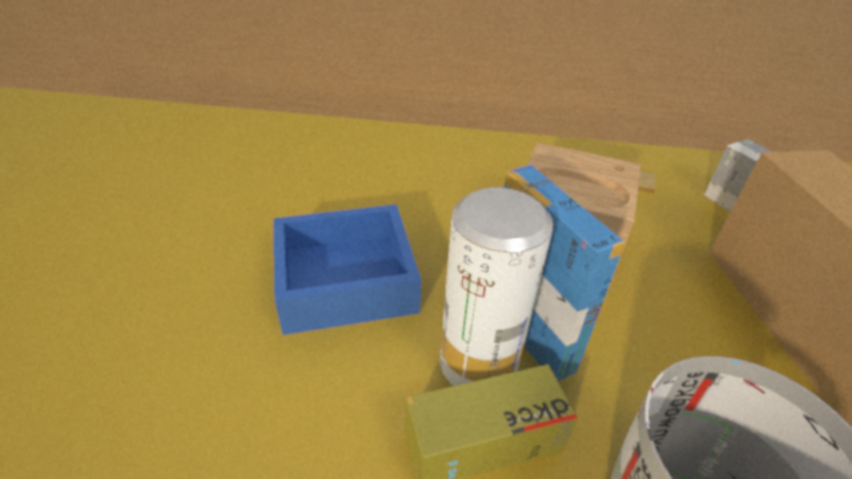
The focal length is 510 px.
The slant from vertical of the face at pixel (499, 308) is 0°.
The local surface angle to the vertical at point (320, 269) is 90°.
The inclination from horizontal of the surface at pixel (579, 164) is 0°.
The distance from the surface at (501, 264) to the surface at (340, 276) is 18.5 cm.
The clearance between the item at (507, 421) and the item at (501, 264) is 0.8 cm.
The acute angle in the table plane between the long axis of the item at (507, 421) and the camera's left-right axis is 16°.
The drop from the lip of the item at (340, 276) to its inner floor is 2.9 cm.
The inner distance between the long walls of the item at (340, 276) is 7.7 cm.
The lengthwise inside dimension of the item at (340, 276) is 8.6 cm.
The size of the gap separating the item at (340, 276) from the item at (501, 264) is 3.6 cm.
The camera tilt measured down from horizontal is 40°.
